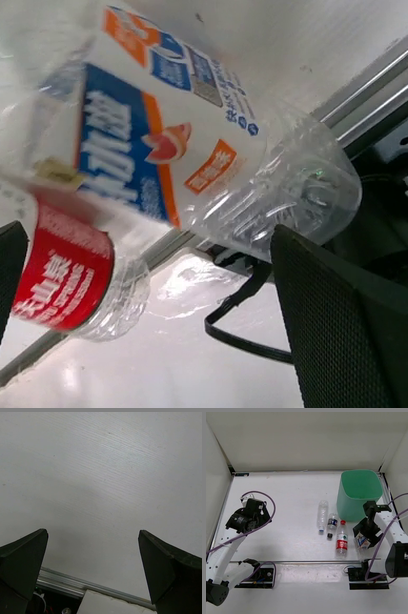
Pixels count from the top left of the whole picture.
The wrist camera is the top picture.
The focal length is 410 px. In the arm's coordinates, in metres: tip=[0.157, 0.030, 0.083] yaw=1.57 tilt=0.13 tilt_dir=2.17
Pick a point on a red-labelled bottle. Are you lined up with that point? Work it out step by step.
Red-labelled bottle: at (65, 275)
Spot straight below the gripper: (144, 200)
Error right in the picture ≈ -0.043 m
Error up in the picture ≈ -0.067 m
Picture right, in the arm's axes = (cos(yaw), sin(yaw)) = (cos(1.57), sin(1.57)) = (0.001, 1.000)
Picture up, in the arm's axes = (-sin(yaw), cos(yaw)) = (-1.000, 0.001)
Move = error right × picture right + error up × picture up = -0.043 × (0.001, 1.000) + (-0.067) × (-1.000, 0.001) = (0.067, -0.043) m
New position = tip + move = (0.157, 0.030) + (0.067, -0.043) = (0.224, -0.013) m
Length of the move = √(0.067² + (-0.043)²) = 0.080 m
Lined up (within 0.02 m)? 0.080 ≥ 0.02, so no
